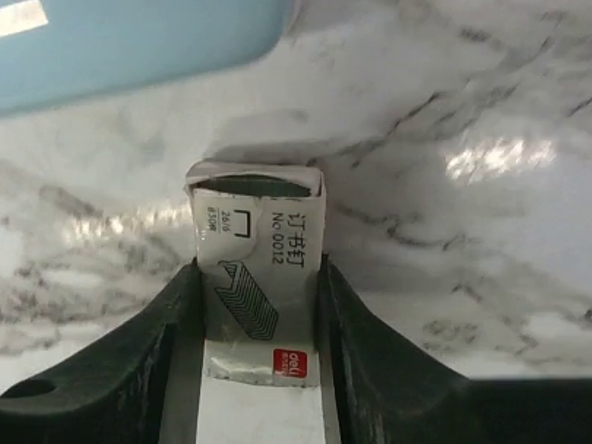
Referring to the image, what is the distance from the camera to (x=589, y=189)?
0.13m

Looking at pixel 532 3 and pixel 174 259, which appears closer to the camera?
pixel 532 3

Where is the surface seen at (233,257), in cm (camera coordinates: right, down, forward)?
(-1.5, 0.8, 13.4)

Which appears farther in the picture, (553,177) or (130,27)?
(553,177)

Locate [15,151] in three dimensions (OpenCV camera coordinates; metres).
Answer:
(-0.075, -0.019, 0.150)

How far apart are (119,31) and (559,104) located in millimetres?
93

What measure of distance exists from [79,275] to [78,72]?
0.09 metres

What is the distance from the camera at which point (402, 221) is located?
0.470 ft

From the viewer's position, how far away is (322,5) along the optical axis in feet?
0.40

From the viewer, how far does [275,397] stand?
17.6 cm

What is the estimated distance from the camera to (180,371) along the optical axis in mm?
92

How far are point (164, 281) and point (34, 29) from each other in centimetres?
8.7

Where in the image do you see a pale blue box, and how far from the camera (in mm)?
[32, 3], 87 mm

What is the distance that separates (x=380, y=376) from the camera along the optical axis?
0.256ft

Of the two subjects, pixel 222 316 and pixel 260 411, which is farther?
pixel 260 411

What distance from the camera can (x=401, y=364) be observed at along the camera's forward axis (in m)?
0.08

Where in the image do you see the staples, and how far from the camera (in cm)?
(253, 231), 13.0 cm

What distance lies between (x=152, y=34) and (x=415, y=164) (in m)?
0.07

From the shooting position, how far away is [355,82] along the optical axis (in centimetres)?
12.9
